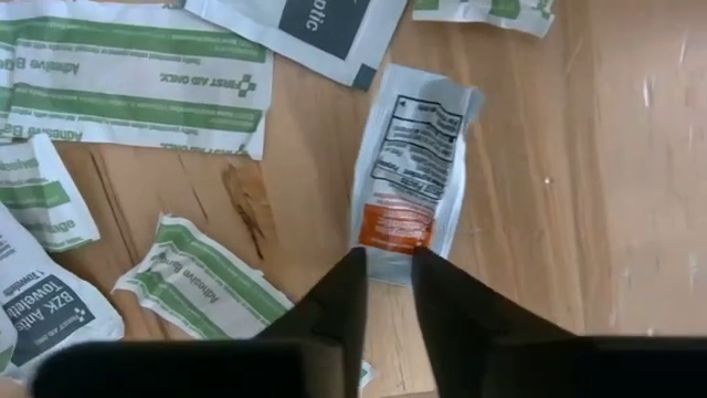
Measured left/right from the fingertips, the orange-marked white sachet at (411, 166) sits 0.3cm right.
